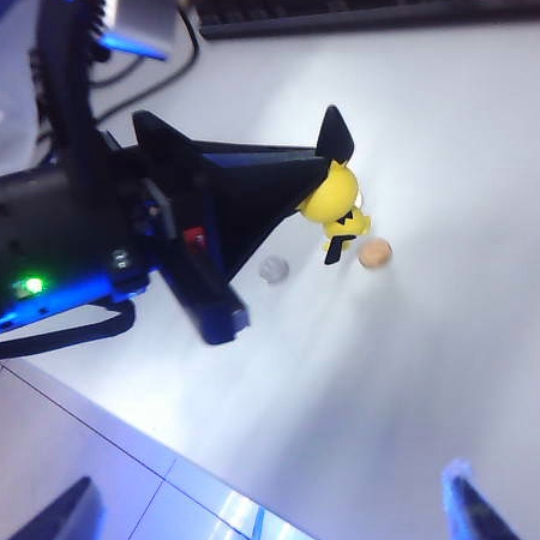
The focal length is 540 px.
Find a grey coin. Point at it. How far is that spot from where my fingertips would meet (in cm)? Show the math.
Where the fingertips would meet: at (273, 484), depth: about 9.6 cm
Grey coin: at (274, 269), depth: about 34.1 cm
Forward = object depth - fingertip depth = 34.1 - 9.6 = 24.5 cm
Right of the fingertips: about -2.3 cm
Down from the fingertips: about -3.9 cm
Distance = sqrt(forward^2 + right^2 + down^2) = sqrt(24.5^2 + (-2.3)^2 + (-3.9)^2) = 24.9 cm
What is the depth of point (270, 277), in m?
0.339
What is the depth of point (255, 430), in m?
0.299
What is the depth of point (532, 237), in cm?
29.8
